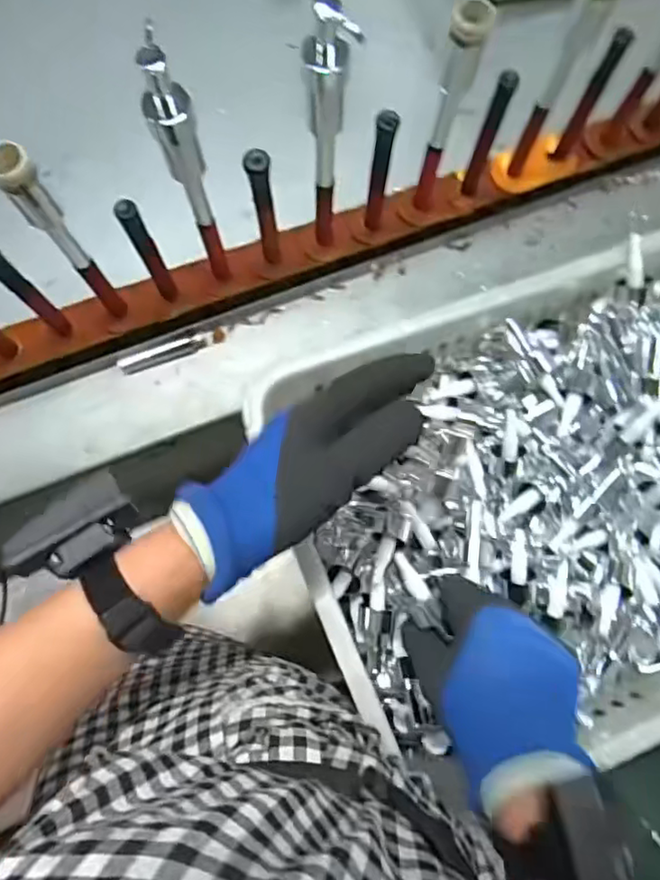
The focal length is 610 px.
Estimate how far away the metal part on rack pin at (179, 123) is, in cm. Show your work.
Edges: (142, 44), (213, 223)
True size ≈ 12.9 cm
Size in the image = √((213 − 142)² + (223 − 44)²) = 193 px
Depth = focal length × true size ÷ size in the image = 610 × 12.9 ÷ 193 = 40.8 cm
